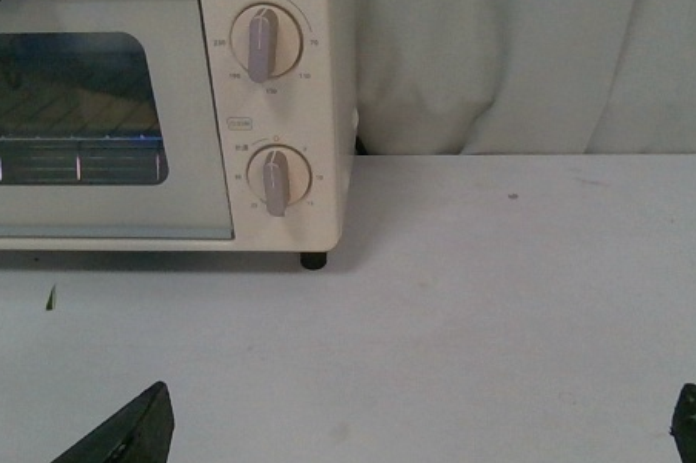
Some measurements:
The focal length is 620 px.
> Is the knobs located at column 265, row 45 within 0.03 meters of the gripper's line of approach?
Nope
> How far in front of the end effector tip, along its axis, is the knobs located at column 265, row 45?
0.24 meters
